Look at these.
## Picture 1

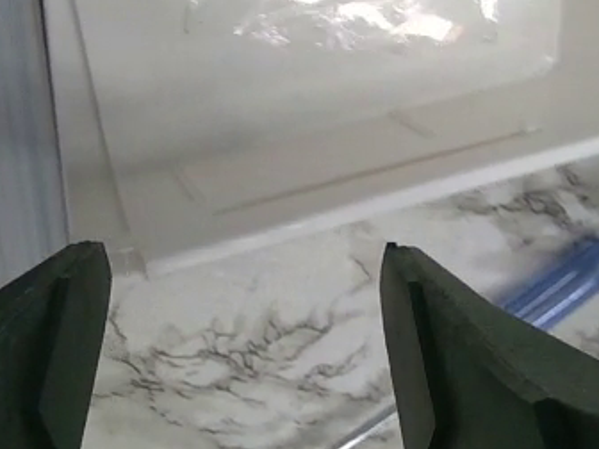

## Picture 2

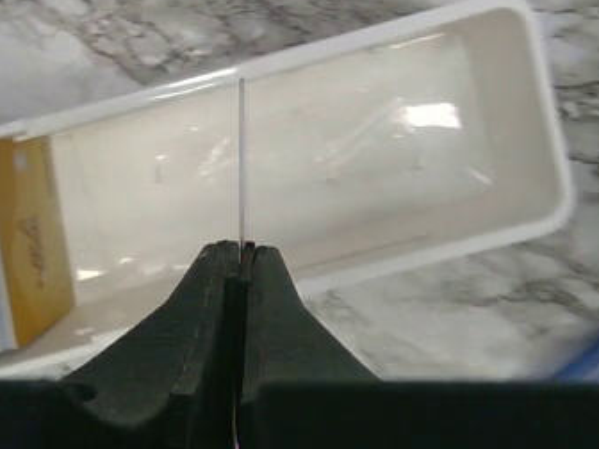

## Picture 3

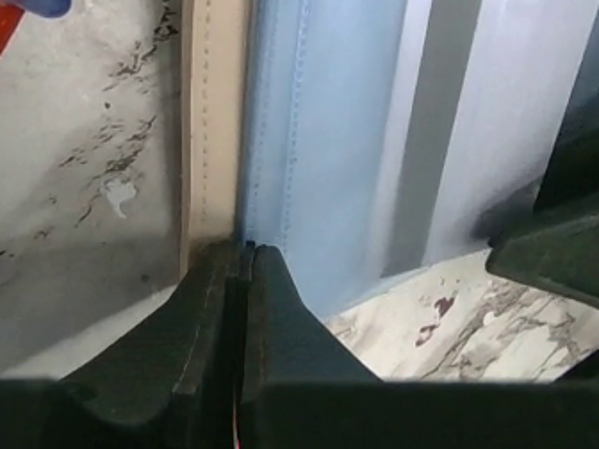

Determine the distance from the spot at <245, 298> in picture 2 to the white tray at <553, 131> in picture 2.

The distance is about 20.0 cm.

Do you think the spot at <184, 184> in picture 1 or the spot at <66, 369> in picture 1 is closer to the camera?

The spot at <66, 369> in picture 1 is closer.

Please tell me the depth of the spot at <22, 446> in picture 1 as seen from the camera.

Close to 10.2 cm.

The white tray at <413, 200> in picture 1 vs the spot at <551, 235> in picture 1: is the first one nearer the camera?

Yes.

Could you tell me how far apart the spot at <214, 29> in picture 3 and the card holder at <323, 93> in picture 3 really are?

My estimate is 2.8 cm.

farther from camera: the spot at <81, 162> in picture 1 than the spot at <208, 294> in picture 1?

No.

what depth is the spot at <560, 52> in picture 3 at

The depth is 17.6 cm.

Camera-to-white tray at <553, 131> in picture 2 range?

Its depth is about 28.2 cm.

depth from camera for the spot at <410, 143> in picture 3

16.2 cm from the camera.

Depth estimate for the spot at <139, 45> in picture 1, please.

Close to 22.2 cm.

